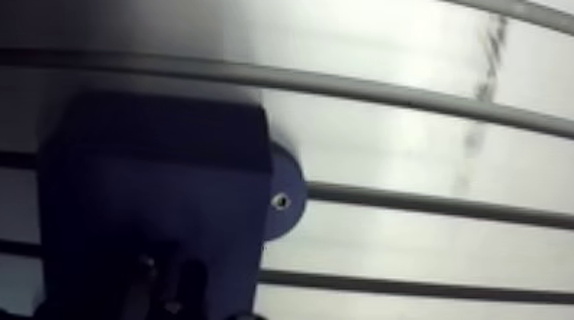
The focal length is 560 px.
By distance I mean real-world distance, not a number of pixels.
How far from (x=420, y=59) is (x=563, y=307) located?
0.18 metres

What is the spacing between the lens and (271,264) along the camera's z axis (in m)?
0.27

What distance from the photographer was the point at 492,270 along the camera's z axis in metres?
0.28

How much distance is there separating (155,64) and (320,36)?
7.1cm

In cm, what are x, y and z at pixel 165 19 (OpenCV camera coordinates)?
(-4.9, -5.8, 21.7)

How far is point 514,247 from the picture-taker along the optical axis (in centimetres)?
27.4

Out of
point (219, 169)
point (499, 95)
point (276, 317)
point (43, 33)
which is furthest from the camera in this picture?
point (276, 317)

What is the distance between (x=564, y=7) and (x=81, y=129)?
0.21 m

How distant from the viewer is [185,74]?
0.758 feet

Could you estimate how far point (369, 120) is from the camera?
0.791 feet

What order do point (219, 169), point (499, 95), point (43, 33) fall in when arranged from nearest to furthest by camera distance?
point (219, 169) < point (43, 33) < point (499, 95)

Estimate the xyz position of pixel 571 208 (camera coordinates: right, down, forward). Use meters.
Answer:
(0.153, 0.022, 0.267)

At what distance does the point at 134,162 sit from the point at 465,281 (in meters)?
0.20

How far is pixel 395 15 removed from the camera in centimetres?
22.3

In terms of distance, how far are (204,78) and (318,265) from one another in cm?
10.7

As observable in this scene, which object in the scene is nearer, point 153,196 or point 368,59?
point 153,196

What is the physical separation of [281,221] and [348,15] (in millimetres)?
92

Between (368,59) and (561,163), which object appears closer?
(368,59)

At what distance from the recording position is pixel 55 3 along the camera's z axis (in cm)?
20.9

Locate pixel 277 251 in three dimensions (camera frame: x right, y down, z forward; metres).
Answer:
(-0.004, 0.044, 0.265)

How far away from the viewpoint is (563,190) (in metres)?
0.26

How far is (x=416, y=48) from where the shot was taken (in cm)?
22.9

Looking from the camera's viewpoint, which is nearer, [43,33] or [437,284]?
[43,33]
